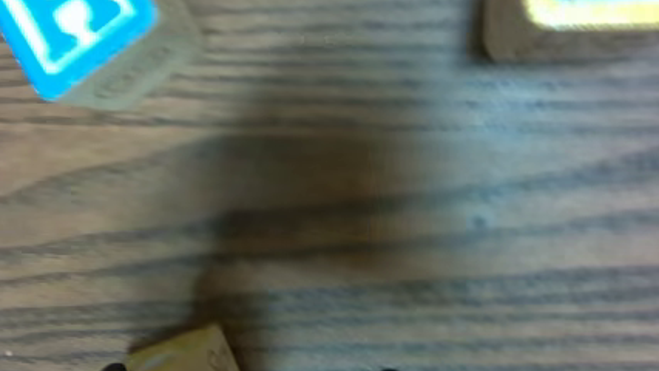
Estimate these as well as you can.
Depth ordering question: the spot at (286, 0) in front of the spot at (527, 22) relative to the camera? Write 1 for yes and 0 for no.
0

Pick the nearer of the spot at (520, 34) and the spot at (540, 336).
the spot at (520, 34)

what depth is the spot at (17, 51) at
0.095m

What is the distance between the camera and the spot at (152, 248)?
0.127m

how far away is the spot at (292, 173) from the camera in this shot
0.123m

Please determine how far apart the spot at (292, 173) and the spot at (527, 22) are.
0.059m

